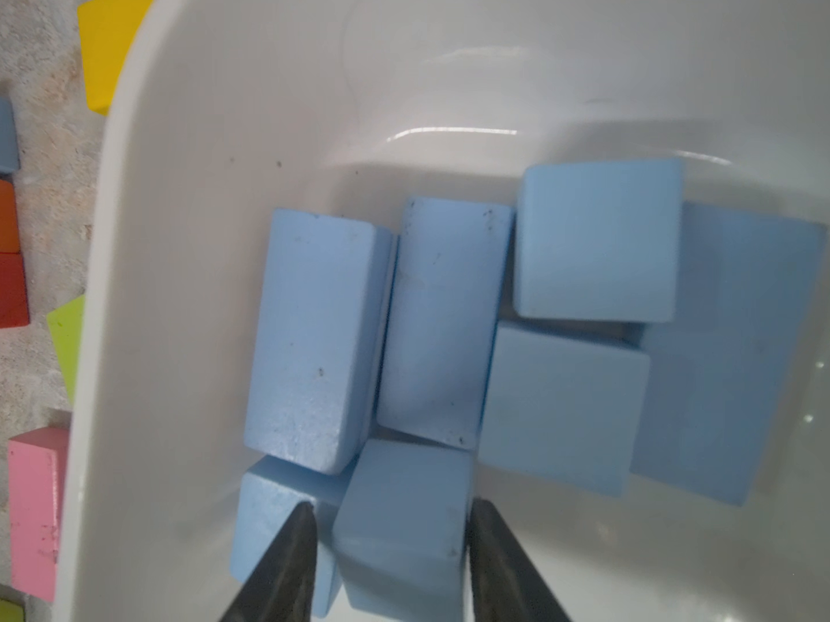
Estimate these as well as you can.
[request] If the gripper is at the image centre, which way, right or left, must it move in the image to reach the blue cube seen at (599, 214)?
[reply] right
[request] Seen from the camera, would moving rightward make the gripper's sideways miss of the blue cube seen at (599, 214) worse?
[reply] no
[request] Imagine wiping the image blank with a sideways stroke beginning at the right border. Does the green brick seen at (64, 320) vanish ahead of the centre point?
[reply] no
[request] In a camera coordinate system whose z axis points into the scene, would the green brick seen at (64, 320) sit at a lower z than the blue cube seen at (599, 214)?
[reply] no
